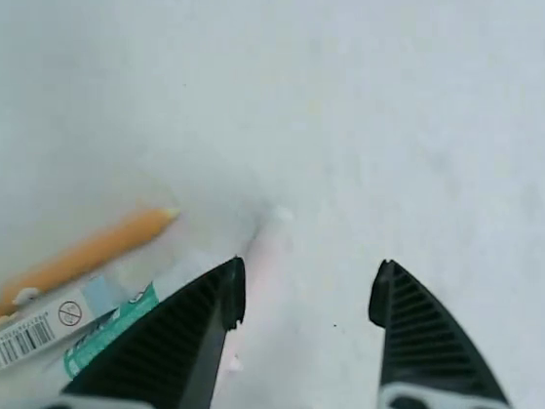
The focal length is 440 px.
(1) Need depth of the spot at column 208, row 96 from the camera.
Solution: 18.8 cm.
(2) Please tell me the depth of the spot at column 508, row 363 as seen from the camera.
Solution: 18.1 cm.
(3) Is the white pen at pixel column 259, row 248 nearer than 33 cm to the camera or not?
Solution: Yes.
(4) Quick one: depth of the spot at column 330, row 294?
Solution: 18.6 cm.
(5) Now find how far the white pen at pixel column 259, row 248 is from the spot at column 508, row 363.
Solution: 10.9 cm.
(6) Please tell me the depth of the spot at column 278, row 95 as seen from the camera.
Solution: 18.5 cm.
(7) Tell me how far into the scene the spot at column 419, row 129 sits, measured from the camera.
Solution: 18.0 cm.
